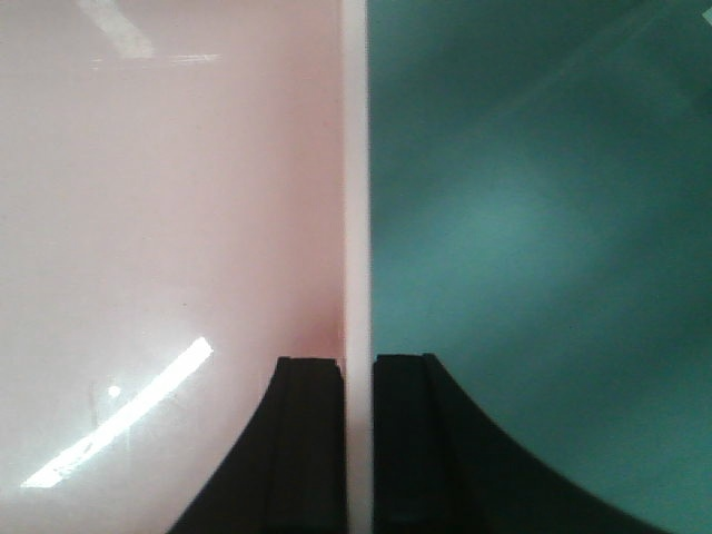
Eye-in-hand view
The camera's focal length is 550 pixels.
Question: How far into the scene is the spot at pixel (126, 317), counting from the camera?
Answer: 16.9 centimeters

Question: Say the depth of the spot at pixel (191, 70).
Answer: 17.6 centimeters

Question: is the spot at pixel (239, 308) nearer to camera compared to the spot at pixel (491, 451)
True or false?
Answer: false

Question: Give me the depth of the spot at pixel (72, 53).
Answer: 17.6 centimeters

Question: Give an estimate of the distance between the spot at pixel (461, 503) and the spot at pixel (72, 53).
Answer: 17.5 centimeters

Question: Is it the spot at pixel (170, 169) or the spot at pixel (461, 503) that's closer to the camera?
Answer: the spot at pixel (461, 503)

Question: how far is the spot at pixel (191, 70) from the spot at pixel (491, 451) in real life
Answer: 14.8 centimeters

